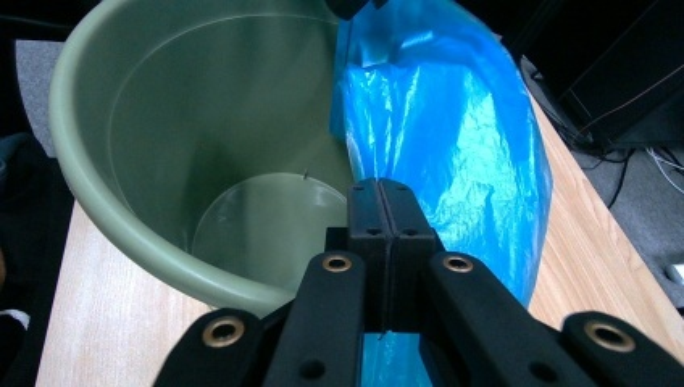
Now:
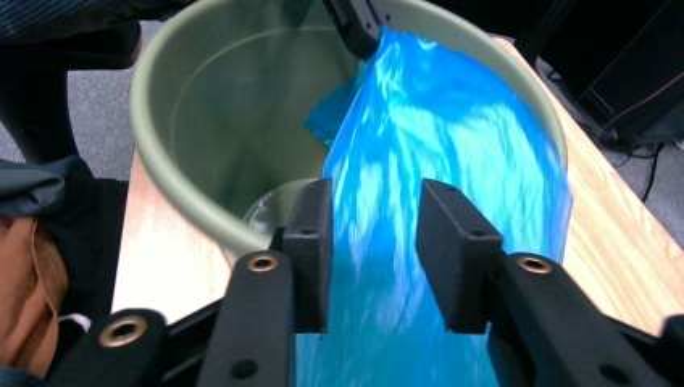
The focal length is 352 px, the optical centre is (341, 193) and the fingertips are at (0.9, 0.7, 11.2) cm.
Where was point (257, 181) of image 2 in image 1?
[218, 175]
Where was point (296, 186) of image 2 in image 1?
[262, 181]
